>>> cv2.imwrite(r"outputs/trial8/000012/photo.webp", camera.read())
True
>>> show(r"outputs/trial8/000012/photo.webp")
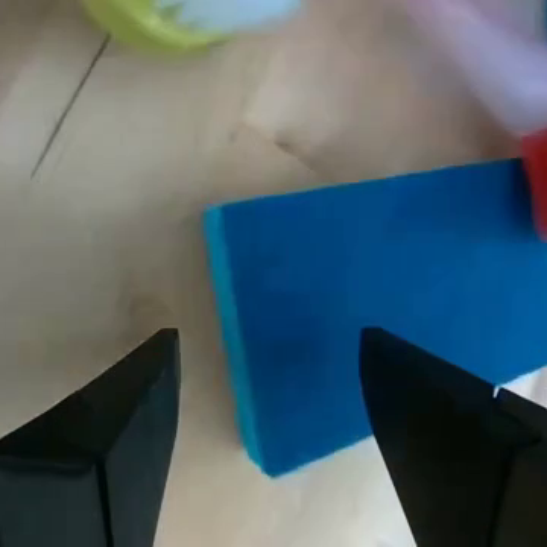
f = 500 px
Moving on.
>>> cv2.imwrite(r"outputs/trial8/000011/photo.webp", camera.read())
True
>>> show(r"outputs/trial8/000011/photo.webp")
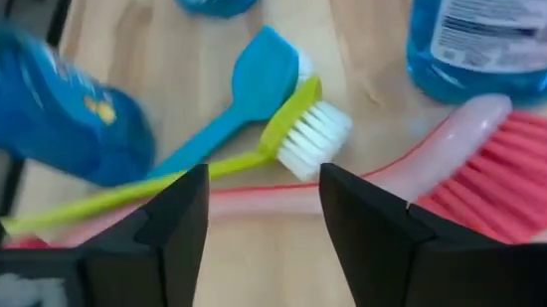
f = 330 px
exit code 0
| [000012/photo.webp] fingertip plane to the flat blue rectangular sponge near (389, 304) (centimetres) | 1.6 |
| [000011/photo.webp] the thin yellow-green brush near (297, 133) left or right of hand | right |
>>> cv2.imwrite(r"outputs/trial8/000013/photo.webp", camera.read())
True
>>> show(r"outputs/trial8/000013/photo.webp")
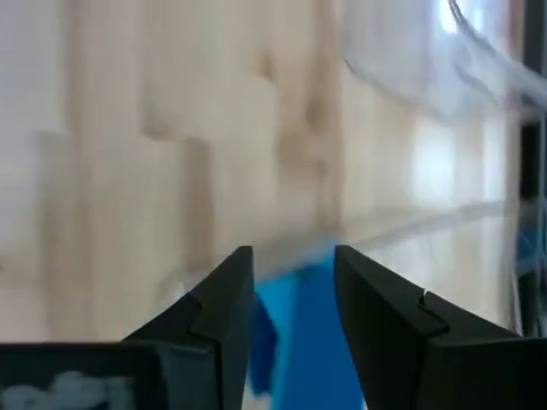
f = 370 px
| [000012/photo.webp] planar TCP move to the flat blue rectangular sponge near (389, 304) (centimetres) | 2.7 to the right, then 0.6 up |
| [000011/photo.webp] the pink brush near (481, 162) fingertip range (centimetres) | 8.7 |
